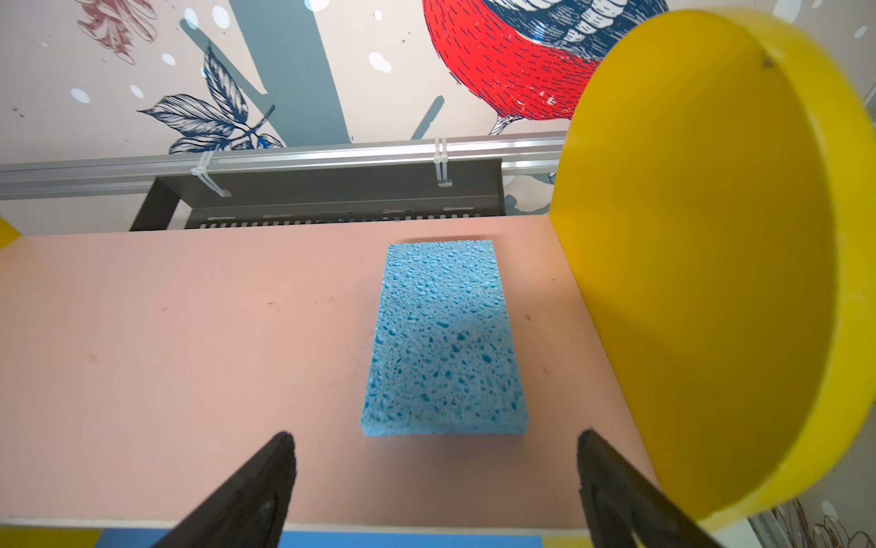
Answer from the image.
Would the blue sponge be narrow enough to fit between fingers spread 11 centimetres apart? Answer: Yes
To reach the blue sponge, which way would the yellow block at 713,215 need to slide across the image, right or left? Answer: left
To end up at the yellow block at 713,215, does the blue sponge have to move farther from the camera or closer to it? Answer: closer
